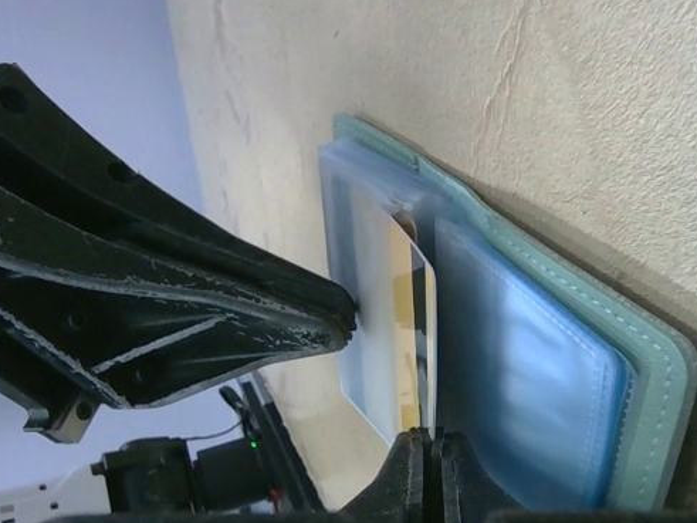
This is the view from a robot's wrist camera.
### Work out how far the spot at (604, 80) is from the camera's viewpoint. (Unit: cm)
9.9

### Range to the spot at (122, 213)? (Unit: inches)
7.5

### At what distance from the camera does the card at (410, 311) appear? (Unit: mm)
155

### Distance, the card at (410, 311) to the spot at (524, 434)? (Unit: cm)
4.3

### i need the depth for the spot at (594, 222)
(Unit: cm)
10.8

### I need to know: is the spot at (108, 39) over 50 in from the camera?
No.

